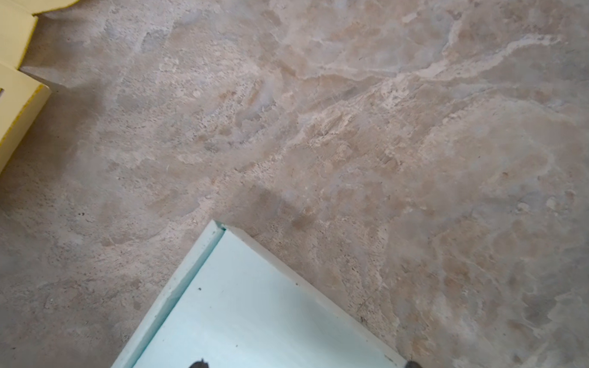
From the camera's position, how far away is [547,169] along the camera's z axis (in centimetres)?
18.0

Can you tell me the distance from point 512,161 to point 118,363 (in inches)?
10.00

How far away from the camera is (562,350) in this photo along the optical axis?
0.156m

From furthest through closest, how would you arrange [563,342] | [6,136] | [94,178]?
[94,178] → [6,136] → [563,342]

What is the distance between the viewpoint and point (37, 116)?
225 mm

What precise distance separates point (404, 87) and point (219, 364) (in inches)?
7.64

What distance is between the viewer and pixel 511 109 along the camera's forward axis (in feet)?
0.625

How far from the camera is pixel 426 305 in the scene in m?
0.169

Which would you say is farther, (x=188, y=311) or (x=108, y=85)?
(x=108, y=85)

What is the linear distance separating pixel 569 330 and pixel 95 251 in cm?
30.2

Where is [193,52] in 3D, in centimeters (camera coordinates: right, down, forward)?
(-7.4, -8.8, 22.3)

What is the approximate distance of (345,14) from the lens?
21.8 cm

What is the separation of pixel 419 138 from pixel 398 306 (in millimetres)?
102

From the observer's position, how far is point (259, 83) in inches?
8.37

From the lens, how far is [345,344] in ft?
0.441

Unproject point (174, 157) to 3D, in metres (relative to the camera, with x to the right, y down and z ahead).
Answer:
(-0.084, -0.016, 0.207)

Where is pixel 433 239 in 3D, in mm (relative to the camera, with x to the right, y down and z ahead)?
(87, 33, 177)

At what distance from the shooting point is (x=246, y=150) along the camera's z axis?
0.665 ft

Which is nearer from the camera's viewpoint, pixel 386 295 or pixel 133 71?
pixel 386 295

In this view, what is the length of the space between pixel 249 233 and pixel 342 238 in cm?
6.1

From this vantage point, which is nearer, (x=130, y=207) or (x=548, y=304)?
(x=548, y=304)

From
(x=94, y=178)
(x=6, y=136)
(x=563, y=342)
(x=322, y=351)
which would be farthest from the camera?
(x=94, y=178)
